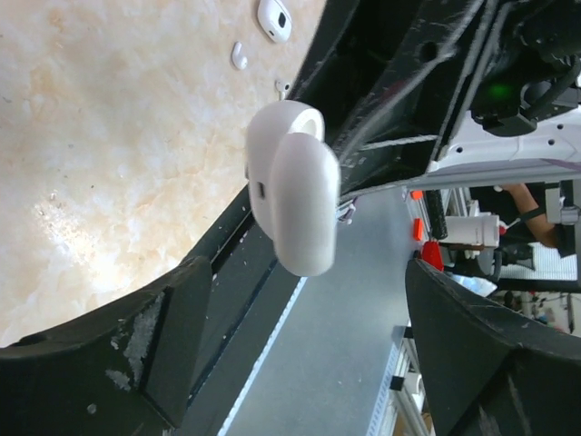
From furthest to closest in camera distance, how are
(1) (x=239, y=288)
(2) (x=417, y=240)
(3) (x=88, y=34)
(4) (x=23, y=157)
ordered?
(2) (x=417, y=240)
(1) (x=239, y=288)
(3) (x=88, y=34)
(4) (x=23, y=157)

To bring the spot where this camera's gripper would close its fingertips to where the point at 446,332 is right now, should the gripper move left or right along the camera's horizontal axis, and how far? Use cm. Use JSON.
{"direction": "right", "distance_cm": 3.5}

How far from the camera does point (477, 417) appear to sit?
8.3 centimetres

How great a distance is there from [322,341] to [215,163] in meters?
0.309

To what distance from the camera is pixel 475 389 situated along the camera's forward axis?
0.273ft

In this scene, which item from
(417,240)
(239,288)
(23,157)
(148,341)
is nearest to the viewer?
(148,341)

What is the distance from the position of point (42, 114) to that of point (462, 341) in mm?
297

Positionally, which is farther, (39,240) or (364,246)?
(364,246)

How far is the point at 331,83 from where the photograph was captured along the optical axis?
0.597 ft

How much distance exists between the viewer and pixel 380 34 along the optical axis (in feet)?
0.603

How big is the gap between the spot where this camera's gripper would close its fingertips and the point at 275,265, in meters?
0.335

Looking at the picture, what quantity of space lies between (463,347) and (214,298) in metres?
0.334

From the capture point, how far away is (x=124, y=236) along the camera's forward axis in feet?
1.056

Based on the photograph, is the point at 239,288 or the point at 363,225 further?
the point at 363,225

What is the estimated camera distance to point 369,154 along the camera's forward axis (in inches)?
6.96

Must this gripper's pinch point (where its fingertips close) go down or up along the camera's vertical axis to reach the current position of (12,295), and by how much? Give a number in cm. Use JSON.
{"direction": "down", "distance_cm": 3.0}

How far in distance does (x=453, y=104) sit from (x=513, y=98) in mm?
116

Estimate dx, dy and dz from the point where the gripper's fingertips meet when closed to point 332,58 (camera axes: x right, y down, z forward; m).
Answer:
(0.013, -0.091, 0.026)

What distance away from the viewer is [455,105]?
0.615 ft

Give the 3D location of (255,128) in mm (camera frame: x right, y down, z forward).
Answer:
(-12, -32, 142)

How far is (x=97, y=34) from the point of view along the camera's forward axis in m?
0.309

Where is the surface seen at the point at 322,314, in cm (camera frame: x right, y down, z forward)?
(4.8, 14.1, 57.2)

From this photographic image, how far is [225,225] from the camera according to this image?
16.62 inches

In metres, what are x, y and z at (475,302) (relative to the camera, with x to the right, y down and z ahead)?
(0.047, 0.021, 0.098)

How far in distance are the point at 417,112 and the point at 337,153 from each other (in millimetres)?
55

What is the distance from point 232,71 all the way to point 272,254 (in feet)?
0.710
